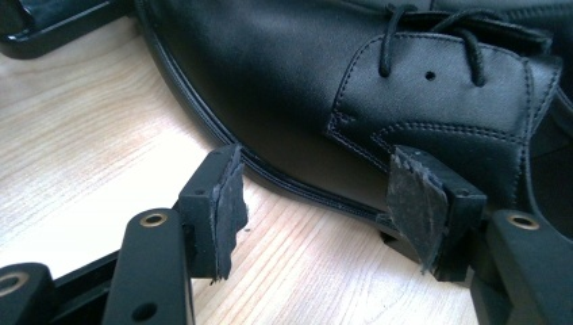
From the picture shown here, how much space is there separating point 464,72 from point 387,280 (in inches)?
4.85

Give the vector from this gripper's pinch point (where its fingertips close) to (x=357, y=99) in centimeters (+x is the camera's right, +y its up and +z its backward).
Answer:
(1.9, 2.7, -0.7)

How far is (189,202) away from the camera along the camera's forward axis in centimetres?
7.2

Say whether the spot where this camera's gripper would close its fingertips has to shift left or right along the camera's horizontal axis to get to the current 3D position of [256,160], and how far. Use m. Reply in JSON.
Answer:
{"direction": "left", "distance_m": 0.027}

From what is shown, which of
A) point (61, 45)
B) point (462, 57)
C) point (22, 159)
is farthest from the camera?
point (61, 45)

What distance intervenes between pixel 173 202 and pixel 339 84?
0.330ft

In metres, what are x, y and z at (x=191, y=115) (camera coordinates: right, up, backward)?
(-0.055, 0.027, -0.168)

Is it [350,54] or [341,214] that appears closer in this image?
[350,54]

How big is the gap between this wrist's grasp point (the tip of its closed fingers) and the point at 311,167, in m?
0.043

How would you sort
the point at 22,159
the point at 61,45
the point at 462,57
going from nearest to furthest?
the point at 462,57 < the point at 22,159 < the point at 61,45

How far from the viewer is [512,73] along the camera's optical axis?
0.098m

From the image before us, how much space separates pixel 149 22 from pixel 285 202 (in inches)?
4.99

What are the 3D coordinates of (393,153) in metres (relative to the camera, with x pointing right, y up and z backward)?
(0.039, 0.003, -0.106)

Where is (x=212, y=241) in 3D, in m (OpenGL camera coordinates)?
(-0.019, -0.020, -0.074)

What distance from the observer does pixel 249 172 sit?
0.541ft

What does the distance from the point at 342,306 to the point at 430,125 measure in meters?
0.109

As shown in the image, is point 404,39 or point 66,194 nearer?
point 404,39

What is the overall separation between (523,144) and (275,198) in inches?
4.53

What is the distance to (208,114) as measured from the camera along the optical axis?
16.2cm

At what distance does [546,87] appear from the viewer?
96mm

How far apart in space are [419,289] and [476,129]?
0.120m

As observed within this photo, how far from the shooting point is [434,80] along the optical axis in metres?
0.107

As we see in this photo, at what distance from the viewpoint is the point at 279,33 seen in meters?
0.133

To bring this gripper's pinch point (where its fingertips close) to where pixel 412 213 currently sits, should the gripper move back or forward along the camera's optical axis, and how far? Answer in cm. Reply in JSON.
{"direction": "back", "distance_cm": 2.3}

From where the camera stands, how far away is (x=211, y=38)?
150 mm

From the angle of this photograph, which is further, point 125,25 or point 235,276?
point 125,25

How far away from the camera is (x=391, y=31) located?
0.115 metres
